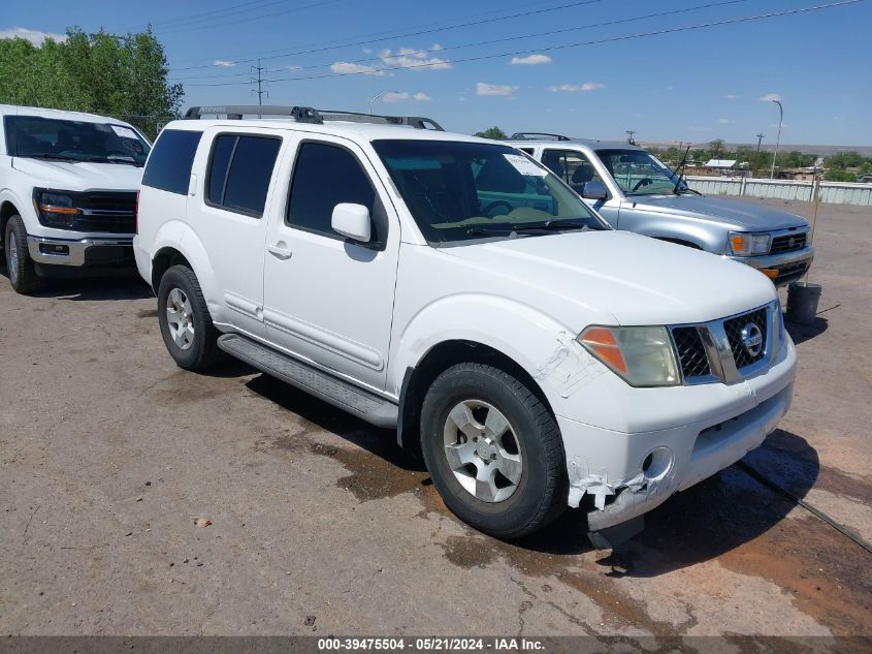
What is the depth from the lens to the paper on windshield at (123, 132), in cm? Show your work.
Opposite edges: (111, 129), (136, 135)
True span parallel to the image plane ~ 33.9 cm
Apparent span = sqrt((136 - 111)**2 + (135 - 129)**2) = 26 px
Focal length ~ 720 px
Depth = focal length * true span / apparent span = 720 * 33.9 / 26 = 938.8 cm
